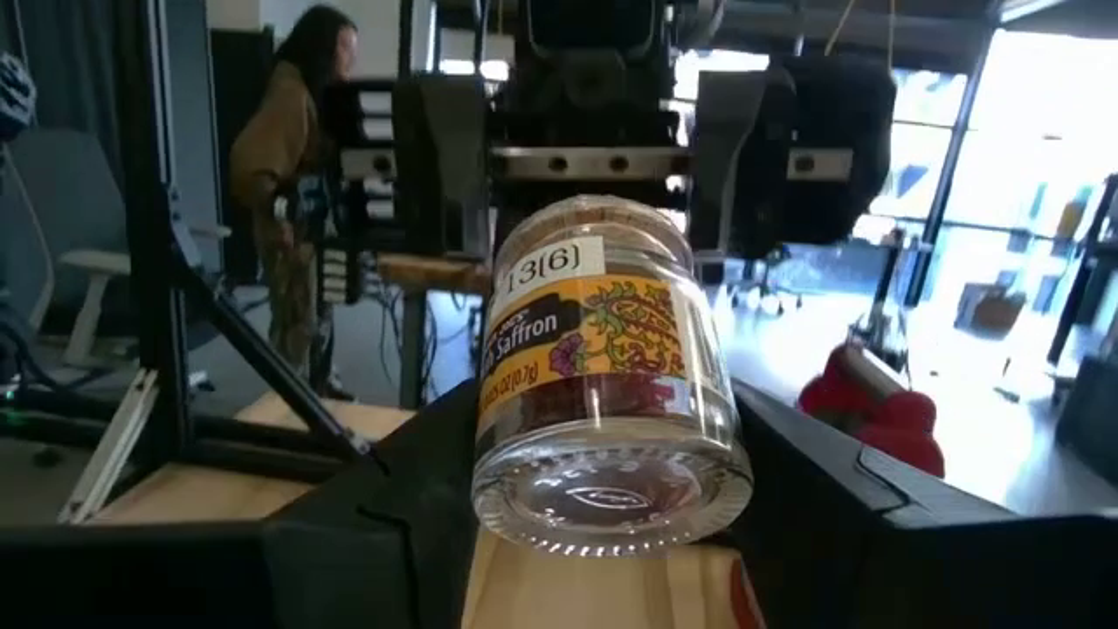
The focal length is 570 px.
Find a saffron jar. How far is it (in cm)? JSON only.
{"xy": [615, 474], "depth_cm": 7.2}
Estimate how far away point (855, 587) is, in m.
0.063
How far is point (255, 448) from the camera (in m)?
0.634
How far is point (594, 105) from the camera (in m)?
0.185
